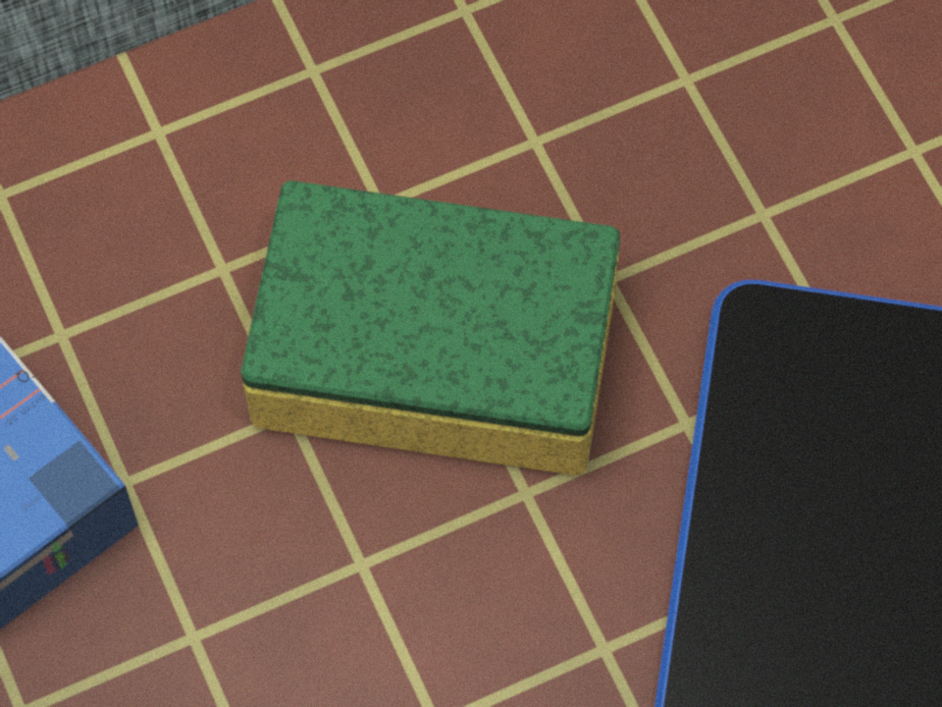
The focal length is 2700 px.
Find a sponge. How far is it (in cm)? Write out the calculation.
Position in the image: (432, 327)
Endpoints: (256, 300), (605, 352)
Size in the image = √((605 − 256)² + (352 − 300)²) = 353 px
Real size ≈ 8.6 cm
Depth = focal length × real size ÷ size in the image = 2700 × 8.6 ÷ 353 = 65.8 cm
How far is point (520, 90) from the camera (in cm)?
72.2
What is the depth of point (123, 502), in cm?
65.2
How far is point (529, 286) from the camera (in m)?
0.662
